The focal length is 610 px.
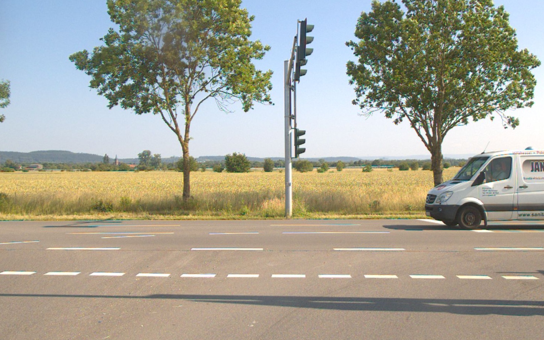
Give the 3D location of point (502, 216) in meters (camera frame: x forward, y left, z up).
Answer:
(17.79, -6.78, -1.32)

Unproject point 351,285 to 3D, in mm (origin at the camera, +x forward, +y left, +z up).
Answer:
(8437, -1104, -1525)

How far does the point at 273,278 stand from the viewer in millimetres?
8929

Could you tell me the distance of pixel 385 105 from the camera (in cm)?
3287

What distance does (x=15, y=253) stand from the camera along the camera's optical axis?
1204 centimetres

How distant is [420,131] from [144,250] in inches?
980

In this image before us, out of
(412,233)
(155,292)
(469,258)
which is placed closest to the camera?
(155,292)

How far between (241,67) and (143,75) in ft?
19.8

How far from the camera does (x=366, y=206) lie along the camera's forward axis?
109 feet

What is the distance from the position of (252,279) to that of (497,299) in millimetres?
3386

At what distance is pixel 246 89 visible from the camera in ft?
104

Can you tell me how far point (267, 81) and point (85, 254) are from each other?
82.4 ft

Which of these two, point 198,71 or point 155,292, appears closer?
point 155,292

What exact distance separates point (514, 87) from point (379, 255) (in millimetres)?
22463

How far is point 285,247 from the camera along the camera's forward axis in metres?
13.0

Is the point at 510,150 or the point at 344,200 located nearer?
the point at 510,150

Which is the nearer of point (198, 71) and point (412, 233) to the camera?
point (412, 233)

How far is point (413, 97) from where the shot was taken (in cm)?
3276

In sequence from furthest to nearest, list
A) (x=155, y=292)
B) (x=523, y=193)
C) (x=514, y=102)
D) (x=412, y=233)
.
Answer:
(x=514, y=102), (x=523, y=193), (x=412, y=233), (x=155, y=292)

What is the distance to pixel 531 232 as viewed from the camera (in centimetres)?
1640

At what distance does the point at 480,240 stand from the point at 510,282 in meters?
6.12

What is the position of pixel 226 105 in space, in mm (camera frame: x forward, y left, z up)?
(32514, 2405, 3279)

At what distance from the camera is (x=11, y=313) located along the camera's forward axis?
263 inches
